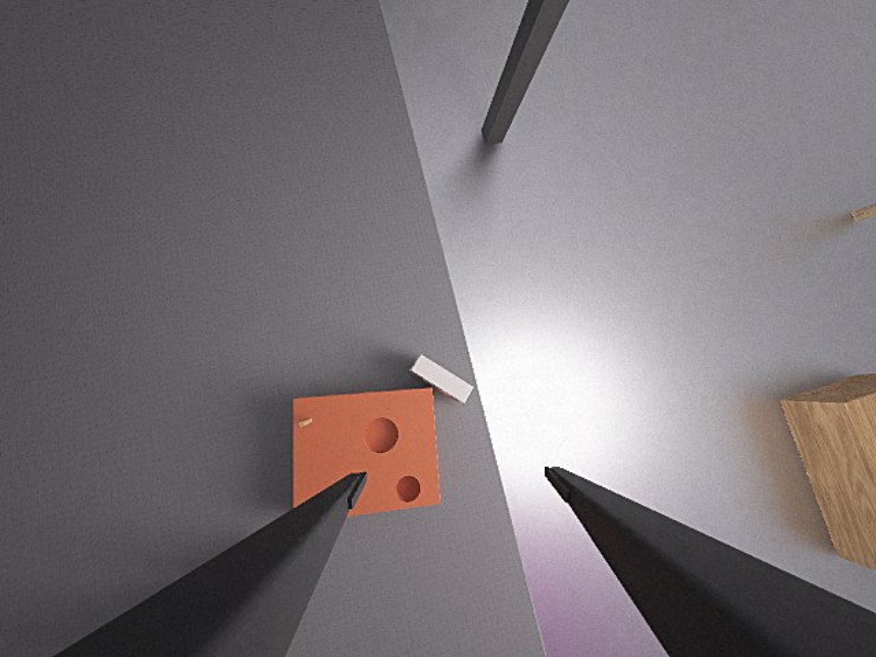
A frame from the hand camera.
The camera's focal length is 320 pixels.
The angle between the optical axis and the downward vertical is 13 degrees.
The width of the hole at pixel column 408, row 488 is 0.034m.
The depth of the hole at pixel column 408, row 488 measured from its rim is 0.017m.
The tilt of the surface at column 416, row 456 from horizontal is 0 degrees.
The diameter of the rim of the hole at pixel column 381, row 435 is 0.048m.
